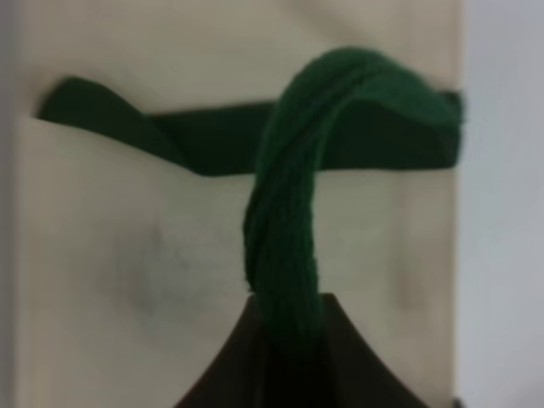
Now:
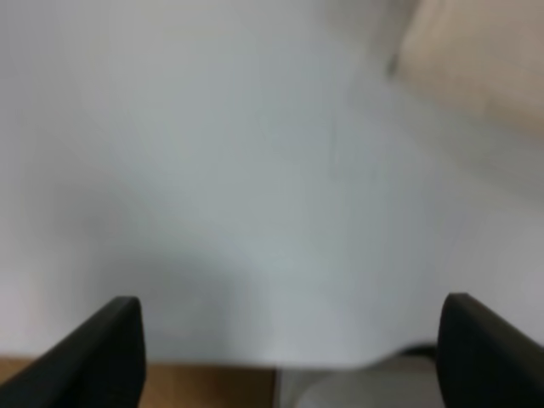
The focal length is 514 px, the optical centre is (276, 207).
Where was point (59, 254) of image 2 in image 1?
out of view
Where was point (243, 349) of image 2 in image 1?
out of view
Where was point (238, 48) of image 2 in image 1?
out of view
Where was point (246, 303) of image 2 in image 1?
out of view
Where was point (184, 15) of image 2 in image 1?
out of view
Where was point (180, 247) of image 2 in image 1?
out of view
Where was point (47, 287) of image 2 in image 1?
out of view
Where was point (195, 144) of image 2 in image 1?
out of view
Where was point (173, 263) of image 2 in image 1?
out of view
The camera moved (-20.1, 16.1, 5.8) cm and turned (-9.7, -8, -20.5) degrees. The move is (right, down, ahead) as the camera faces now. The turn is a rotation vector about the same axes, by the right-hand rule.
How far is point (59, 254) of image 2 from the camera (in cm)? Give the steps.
Match in image 1: out of view, so can't triangulate
Depth ≈ 34.3 cm
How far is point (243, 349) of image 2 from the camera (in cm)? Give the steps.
Match in image 1: out of view, so can't triangulate
Depth ≈ 36.2 cm
